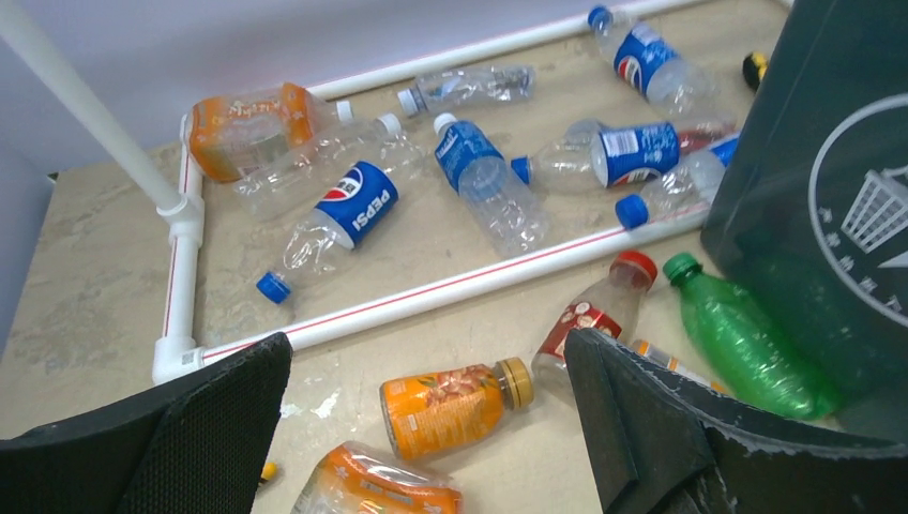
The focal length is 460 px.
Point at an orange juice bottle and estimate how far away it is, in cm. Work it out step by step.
Location: (442, 407)
Endpoints: (386, 422), (534, 393)
Apparent size = √((534 - 386)² + (422 - 393)²) = 151 px
Real size ≈ 11.8 cm
Depth = focal length · real size / apparent size = 460 · 11.8 / 151 = 35.9 cm
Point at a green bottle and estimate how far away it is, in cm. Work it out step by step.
Location: (773, 380)
Endpoints: (714, 368), (770, 318)
Apparent size = √((770 - 714)² + (368 - 318)²) = 75 px
Real size ≈ 5.8 cm
Depth = focal length · real size / apparent size = 460 · 5.8 / 75 = 35.6 cm
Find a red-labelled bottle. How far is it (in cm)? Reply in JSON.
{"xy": [603, 310], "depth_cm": 38.2}
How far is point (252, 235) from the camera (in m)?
0.54
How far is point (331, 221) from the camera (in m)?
0.47
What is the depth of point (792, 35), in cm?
28.0
